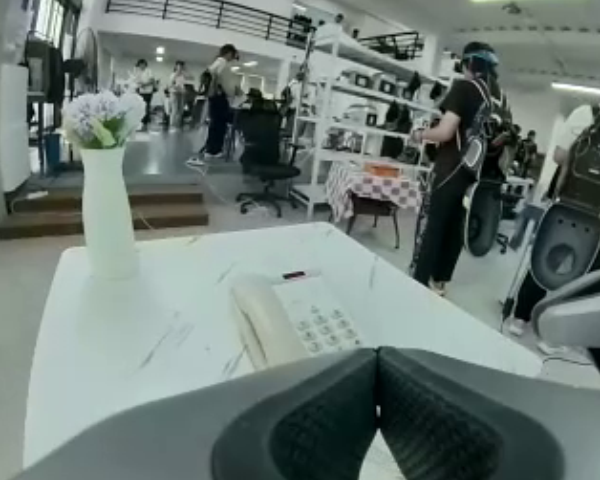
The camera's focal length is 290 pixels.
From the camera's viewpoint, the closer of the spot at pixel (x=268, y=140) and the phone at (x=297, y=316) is the phone at (x=297, y=316).
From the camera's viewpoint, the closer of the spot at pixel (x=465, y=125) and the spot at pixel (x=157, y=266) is the spot at pixel (x=157, y=266).
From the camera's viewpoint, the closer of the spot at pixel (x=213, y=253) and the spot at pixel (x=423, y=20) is the spot at pixel (x=213, y=253).
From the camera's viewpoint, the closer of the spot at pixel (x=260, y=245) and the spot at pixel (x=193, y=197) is the spot at pixel (x=260, y=245).
